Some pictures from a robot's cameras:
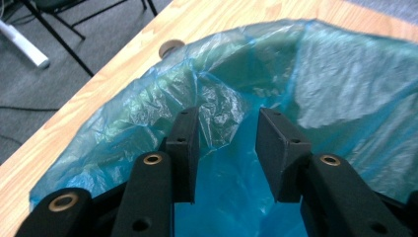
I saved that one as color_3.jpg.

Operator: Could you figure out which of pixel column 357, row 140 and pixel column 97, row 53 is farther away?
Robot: Pixel column 97, row 53.
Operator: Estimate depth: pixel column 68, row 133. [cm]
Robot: 33.4 cm.
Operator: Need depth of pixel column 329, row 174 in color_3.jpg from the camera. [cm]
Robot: 6.0 cm.
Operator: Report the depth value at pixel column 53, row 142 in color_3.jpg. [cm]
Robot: 33.1 cm.
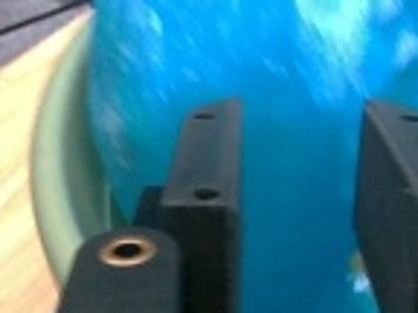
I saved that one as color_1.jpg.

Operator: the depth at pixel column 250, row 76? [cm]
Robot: 14.8 cm.
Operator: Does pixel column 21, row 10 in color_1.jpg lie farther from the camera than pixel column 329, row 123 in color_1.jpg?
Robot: Yes.
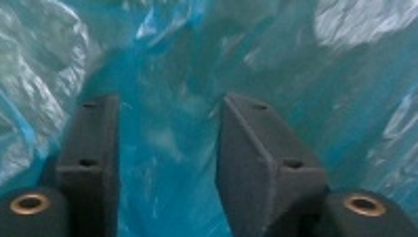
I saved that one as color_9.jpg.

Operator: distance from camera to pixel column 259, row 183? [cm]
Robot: 8.3 cm.
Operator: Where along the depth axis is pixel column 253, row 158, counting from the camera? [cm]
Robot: 8.6 cm.
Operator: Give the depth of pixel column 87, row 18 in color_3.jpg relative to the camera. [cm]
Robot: 114.0 cm.
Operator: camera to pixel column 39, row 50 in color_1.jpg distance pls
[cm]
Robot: 54.3 cm.
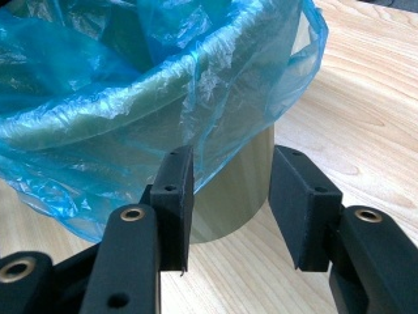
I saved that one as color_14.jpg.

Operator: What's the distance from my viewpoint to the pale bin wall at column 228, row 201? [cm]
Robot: 23.5 cm.
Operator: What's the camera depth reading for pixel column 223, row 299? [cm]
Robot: 23.6 cm.
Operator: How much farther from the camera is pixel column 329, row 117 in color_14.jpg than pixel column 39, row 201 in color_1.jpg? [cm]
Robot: 17.7 cm.
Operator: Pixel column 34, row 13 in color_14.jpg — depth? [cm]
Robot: 22.8 cm.
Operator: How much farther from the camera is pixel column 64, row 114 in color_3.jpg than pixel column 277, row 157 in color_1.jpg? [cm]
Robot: 19.9 cm.
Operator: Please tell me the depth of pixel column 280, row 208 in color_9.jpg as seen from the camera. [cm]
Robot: 7.8 cm.
